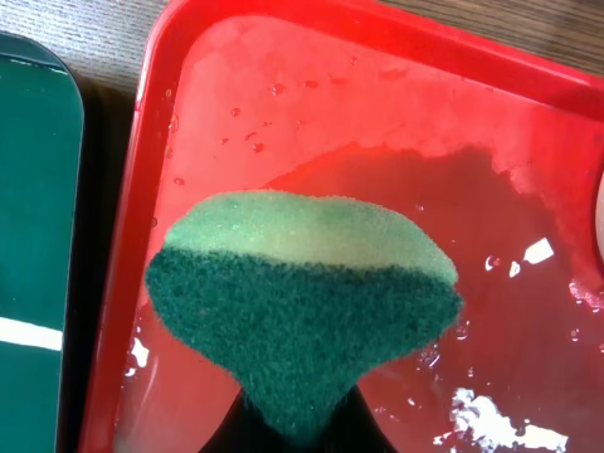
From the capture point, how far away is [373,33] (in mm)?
186

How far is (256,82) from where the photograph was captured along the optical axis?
19.2 cm

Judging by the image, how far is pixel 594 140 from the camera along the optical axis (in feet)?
0.700

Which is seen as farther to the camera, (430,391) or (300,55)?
(430,391)

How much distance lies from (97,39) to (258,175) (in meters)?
0.094

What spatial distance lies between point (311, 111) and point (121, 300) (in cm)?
13.1

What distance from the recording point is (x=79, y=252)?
0.612 feet

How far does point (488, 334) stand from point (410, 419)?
0.070 metres

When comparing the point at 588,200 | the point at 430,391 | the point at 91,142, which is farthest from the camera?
the point at 430,391

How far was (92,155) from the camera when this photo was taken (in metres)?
0.182

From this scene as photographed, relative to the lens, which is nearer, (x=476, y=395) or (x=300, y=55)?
(x=300, y=55)

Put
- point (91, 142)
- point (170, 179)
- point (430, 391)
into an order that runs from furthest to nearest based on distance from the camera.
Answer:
1. point (430, 391)
2. point (170, 179)
3. point (91, 142)

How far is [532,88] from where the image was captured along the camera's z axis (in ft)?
0.653

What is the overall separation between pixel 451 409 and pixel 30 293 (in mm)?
244

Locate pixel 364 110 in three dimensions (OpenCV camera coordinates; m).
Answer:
(0.030, -0.057, 0.199)

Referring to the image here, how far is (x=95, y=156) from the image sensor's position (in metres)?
0.186

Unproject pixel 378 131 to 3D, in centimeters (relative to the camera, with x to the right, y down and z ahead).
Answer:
(3.8, -4.7, 20.2)

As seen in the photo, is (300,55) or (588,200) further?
(588,200)

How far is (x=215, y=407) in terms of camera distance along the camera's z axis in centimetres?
23.1

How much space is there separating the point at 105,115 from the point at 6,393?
15.8cm

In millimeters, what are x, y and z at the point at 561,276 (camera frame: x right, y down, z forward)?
(148, 28, 231)

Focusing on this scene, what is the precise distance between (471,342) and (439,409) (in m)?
0.047

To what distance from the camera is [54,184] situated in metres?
0.194
